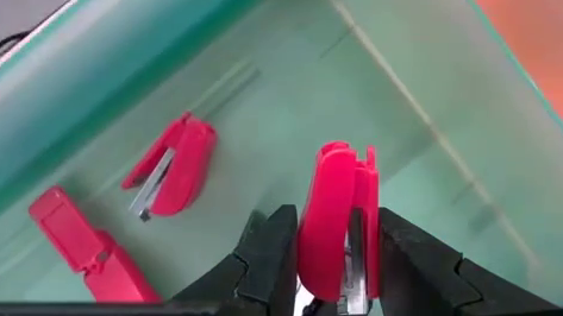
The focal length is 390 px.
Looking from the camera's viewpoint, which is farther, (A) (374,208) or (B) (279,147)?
(B) (279,147)

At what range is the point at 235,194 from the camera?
6.43 inches

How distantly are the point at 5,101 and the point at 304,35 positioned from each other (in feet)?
0.35

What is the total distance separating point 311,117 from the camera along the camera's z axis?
6.35 inches

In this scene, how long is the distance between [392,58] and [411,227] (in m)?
0.09

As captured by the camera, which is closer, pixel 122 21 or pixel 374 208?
pixel 374 208

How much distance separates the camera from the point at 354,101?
161 mm

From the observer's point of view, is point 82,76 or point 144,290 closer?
point 82,76

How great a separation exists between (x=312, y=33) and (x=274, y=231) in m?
0.10

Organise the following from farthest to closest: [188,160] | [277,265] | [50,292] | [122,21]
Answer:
[50,292], [188,160], [122,21], [277,265]

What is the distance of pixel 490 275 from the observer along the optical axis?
0.07 metres

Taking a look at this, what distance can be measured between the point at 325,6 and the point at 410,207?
0.09 meters

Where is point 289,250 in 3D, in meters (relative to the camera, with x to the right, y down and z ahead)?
(0.002, 0.020, 0.081)

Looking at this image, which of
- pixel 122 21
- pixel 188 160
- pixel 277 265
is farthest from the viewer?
pixel 188 160

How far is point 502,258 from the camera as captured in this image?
0.528 feet

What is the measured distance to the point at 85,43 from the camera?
116mm

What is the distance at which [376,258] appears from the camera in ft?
0.31

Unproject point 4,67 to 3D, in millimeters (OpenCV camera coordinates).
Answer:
(-77, -25, 111)

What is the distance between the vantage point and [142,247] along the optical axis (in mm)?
165

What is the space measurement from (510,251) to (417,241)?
0.356 ft

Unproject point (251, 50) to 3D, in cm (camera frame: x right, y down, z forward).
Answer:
(-1.2, -4.4, 16.0)

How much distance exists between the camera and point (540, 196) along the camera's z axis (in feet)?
0.52

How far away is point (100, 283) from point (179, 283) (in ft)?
0.10
